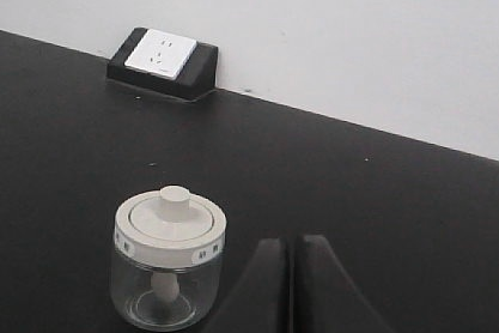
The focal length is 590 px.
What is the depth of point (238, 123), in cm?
84.5
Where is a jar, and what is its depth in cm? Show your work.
Position in the image: (169, 229)
Endpoints: (159, 331), (174, 186)
Apparent size = √((174 - 159)² + (331 - 186)²) = 146 px
Real size ≈ 10.6 cm
Depth = focal length · real size / apparent size = 590 · 10.6 / 146 = 42.8 cm
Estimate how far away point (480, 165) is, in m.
0.84
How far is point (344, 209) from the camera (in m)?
0.67
